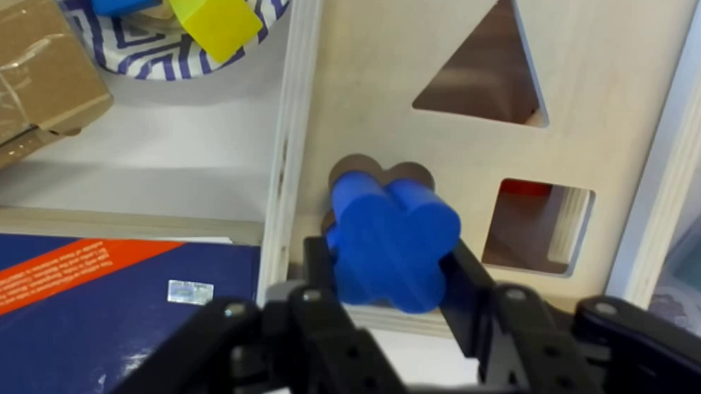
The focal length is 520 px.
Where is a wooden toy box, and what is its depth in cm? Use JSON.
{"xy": [480, 150], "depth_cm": 18.5}
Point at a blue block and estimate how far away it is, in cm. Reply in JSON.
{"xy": [392, 244], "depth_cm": 15.2}
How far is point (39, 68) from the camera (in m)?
0.25
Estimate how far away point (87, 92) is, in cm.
25.5
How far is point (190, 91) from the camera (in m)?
0.31
